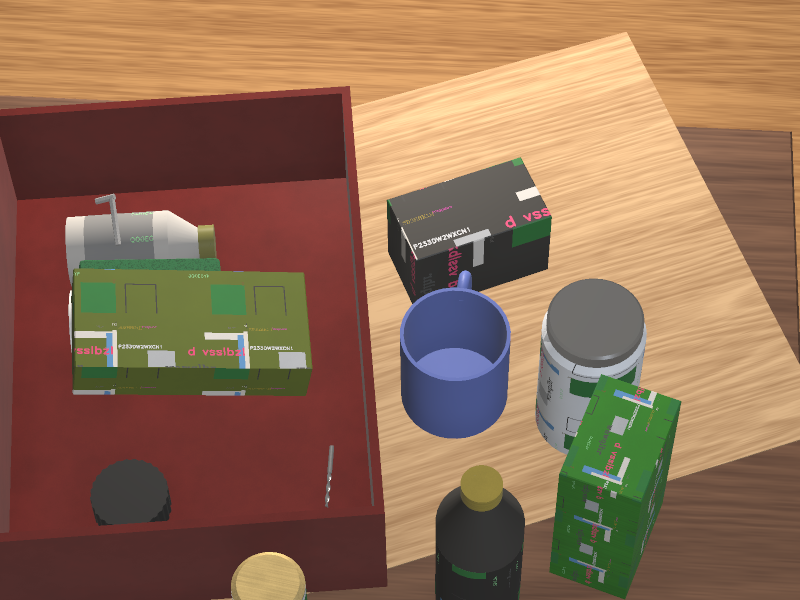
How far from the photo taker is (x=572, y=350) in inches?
64.75

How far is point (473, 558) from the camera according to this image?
5.167 feet

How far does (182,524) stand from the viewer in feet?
5.259

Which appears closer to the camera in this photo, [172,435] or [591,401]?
[591,401]

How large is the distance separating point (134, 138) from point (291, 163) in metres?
0.138

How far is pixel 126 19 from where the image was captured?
293.6 cm

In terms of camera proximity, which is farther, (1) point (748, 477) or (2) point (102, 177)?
(2) point (102, 177)

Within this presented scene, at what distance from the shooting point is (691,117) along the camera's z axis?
283.4 cm

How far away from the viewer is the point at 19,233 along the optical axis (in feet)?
6.202

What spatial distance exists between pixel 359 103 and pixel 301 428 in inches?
44.50

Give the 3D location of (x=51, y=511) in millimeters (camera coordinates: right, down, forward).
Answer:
(-275, 167, 1742)

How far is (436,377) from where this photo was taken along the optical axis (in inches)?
67.13

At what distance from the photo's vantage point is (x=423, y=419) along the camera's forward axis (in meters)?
1.768

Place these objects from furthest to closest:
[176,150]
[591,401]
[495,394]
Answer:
1. [176,150]
2. [495,394]
3. [591,401]

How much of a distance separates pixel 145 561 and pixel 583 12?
148.1cm

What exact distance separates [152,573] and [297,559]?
0.359 ft

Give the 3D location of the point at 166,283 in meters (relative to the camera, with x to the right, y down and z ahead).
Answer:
(-0.180, -0.013, 1.703)
